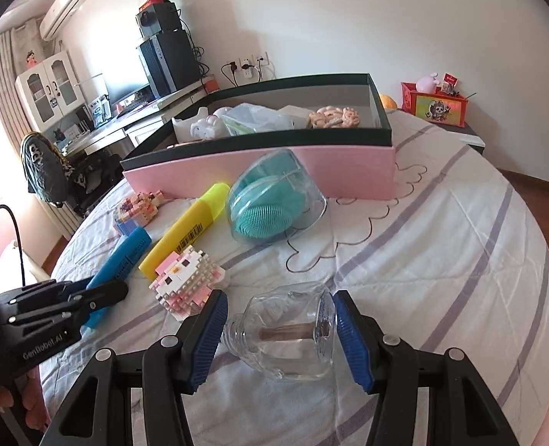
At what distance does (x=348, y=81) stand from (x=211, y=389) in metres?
0.395

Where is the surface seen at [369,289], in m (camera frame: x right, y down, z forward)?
(0.054, 0.037, 0.122)

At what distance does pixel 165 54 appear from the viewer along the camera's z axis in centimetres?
90.0

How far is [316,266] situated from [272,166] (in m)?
0.070

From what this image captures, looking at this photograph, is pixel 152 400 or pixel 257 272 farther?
pixel 257 272

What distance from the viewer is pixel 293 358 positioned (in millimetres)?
94

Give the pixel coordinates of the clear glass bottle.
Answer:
(290,336)

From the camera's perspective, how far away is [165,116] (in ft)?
3.153

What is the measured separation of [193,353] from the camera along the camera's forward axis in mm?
68

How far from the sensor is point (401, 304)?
0.358 ft

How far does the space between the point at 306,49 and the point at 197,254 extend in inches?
52.36

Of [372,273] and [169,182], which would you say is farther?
[169,182]

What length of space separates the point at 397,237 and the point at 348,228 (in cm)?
3.5

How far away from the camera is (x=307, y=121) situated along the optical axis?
0.221 metres

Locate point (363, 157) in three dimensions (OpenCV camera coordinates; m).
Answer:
(0.062, -0.046, 0.152)

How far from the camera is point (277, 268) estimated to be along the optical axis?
14.9 cm

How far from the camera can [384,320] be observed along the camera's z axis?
0.348 feet

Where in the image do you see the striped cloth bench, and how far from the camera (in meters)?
(436,242), 0.130 meters

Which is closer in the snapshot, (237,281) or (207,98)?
(237,281)
